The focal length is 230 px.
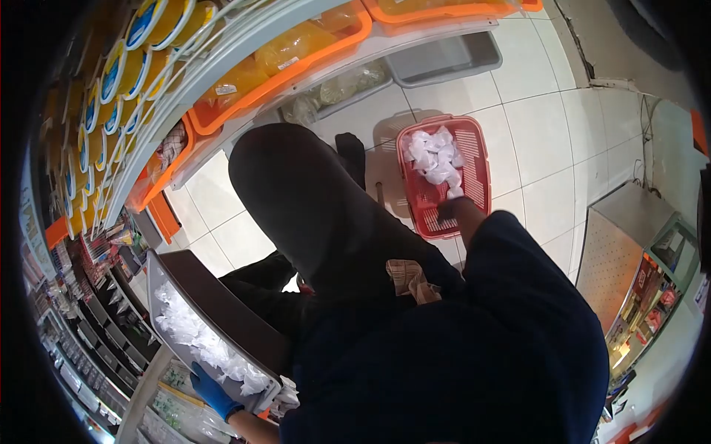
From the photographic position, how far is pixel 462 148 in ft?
2.557

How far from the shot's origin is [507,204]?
91.8 cm

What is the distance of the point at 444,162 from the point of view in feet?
2.701

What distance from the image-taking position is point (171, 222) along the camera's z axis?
944 mm

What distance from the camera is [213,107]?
0.282 m

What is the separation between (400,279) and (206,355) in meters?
0.503

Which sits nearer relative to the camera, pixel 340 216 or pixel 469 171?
pixel 340 216

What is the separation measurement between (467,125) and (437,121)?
4.89 inches

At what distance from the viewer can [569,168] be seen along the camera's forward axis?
0.806 meters

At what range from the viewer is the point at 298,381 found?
34.5cm

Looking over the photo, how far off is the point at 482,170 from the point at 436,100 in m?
0.330

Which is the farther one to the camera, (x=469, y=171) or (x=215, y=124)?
(x=469, y=171)

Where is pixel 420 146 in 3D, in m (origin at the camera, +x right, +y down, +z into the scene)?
(0.194, -0.278, 0.797)

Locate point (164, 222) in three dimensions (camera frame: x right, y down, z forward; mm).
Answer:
(-1173, 4, 907)

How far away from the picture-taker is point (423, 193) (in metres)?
0.916

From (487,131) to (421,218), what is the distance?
18.44 inches

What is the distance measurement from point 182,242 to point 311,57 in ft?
4.553

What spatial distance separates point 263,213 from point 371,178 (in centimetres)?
60.2

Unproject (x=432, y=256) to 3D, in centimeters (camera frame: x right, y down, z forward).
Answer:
(12.5, 6.7, 42.8)

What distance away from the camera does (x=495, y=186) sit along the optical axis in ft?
2.919
